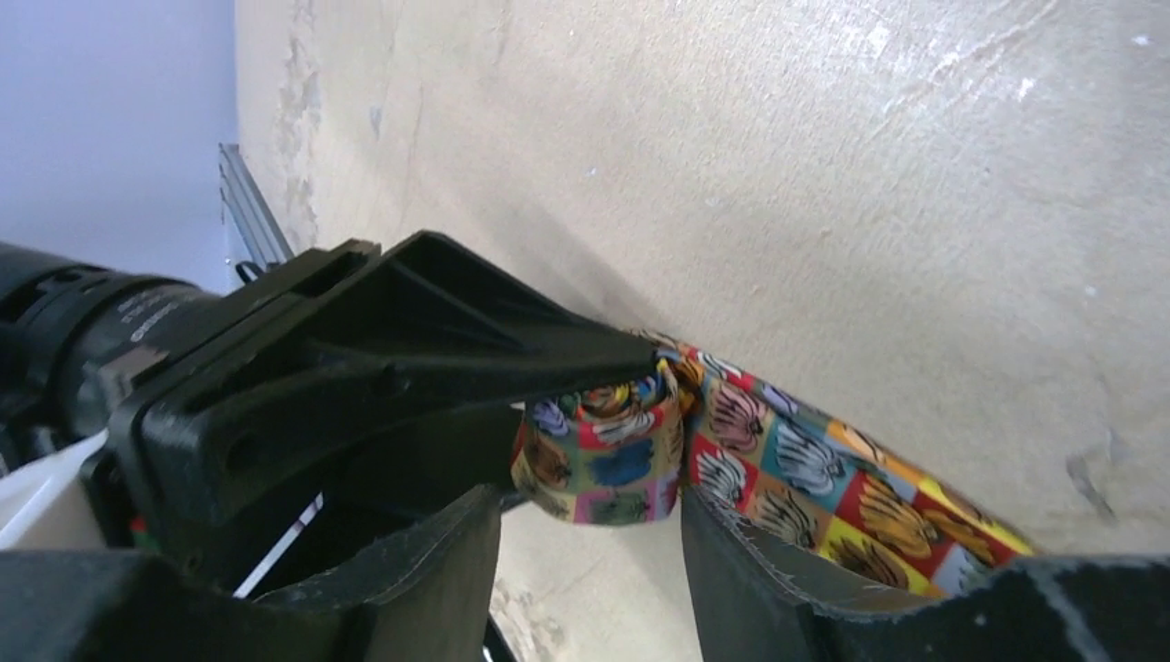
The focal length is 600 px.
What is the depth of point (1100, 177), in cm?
10.0
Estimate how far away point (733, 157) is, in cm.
15.6
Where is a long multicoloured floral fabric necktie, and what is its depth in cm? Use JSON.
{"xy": [696, 426], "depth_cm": 17.7}
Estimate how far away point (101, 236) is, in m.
0.637
